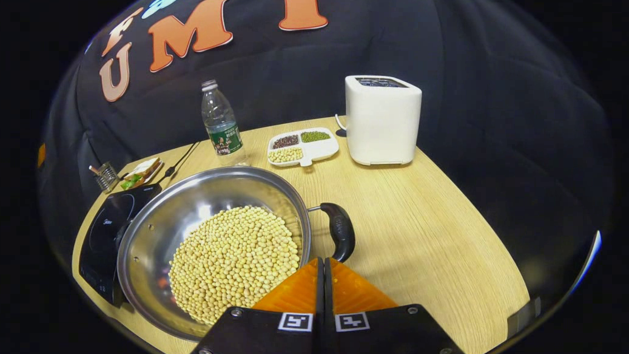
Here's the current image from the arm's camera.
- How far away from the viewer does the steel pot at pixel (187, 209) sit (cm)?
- 25.6 cm.
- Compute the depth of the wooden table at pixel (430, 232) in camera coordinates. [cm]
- 20.7 cm.
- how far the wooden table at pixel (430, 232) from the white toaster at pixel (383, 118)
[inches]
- 7.9 in.
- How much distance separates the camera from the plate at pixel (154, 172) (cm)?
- 43.8 cm.
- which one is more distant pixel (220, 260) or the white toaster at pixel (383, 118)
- The white toaster at pixel (383, 118).
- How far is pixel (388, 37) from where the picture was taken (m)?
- 0.466 m.
